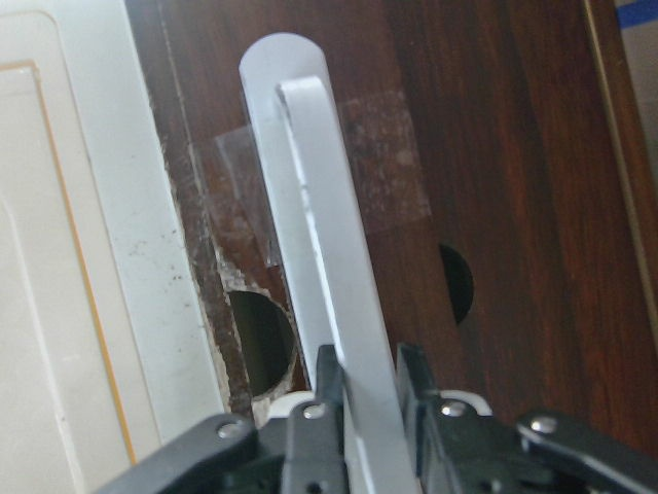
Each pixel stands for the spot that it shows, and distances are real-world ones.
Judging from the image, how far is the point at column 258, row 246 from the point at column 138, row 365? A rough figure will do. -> Approx. 7 cm
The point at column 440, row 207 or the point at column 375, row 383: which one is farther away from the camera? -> The point at column 440, row 207
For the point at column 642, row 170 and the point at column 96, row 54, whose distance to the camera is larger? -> The point at column 642, row 170
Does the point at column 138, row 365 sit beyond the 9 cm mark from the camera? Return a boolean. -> True
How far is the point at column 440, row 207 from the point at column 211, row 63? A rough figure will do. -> Approx. 11 cm
